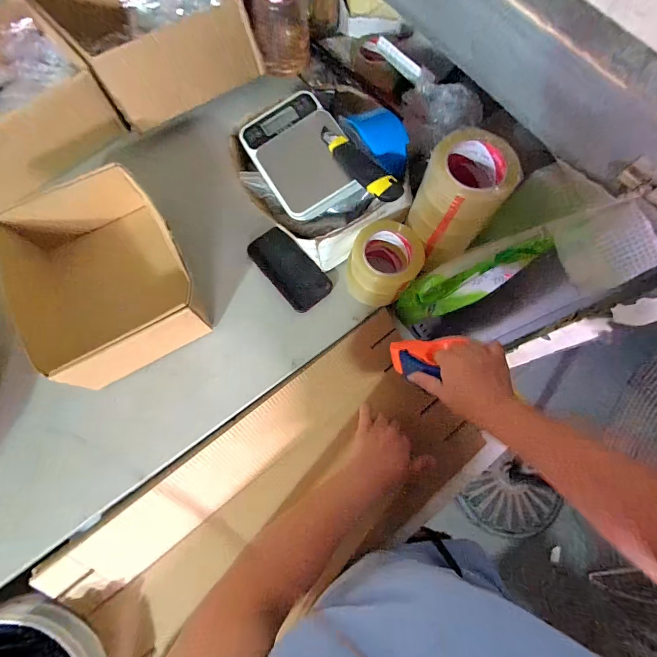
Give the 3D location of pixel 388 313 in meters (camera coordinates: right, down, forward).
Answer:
(0.105, -0.026, 0.577)

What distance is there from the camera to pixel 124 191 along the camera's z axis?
0.571 metres

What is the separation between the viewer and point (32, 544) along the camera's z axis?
0.492 metres

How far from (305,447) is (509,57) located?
0.603 m

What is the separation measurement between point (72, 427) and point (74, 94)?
59.2 centimetres

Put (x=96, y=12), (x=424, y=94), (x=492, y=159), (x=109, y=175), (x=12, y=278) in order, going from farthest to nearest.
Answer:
(x=96, y=12) > (x=424, y=94) > (x=109, y=175) > (x=12, y=278) > (x=492, y=159)

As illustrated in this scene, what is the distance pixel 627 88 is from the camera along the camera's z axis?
28.5cm

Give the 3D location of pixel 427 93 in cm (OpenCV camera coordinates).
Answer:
(18.5, -44.1, 61.7)

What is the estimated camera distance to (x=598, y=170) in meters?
0.332

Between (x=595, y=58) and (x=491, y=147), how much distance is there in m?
0.145

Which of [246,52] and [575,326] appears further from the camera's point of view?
[246,52]

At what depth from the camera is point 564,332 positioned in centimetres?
49.2

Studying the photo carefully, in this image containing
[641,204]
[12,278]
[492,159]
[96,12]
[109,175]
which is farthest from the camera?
[96,12]

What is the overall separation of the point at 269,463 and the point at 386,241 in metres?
0.427

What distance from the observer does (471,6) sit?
1.168ft

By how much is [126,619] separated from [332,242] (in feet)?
2.217

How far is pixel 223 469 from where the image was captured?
0.529 meters

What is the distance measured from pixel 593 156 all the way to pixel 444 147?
0.161 m

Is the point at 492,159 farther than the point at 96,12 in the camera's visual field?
No

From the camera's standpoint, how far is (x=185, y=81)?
0.635 meters

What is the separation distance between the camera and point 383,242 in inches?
22.02

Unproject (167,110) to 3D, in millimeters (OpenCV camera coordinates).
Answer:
(-313, -423, 638)

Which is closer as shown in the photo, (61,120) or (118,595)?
(118,595)
